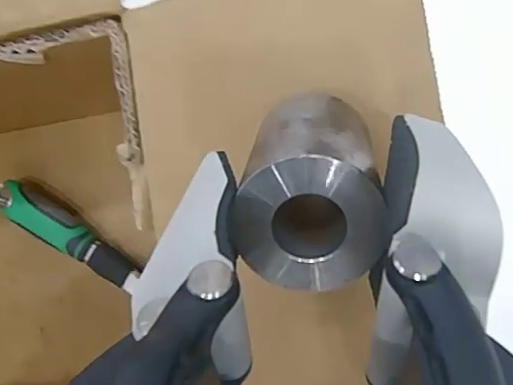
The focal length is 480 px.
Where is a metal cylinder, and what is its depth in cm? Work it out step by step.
Position in the image: (308, 221)
Edges: (235, 199), (379, 186)
Apparent size = √((379 - 235)² + (199 - 186)²) = 145 px
Real size ≈ 3.3 cm
Depth = focal length × real size / apparent size = 480 × 3.3 / 145 = 10.9 cm
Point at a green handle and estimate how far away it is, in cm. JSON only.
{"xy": [19, 199], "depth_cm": 34.3}
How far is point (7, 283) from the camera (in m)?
0.368
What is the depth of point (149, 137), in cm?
19.6
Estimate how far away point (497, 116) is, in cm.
33.9
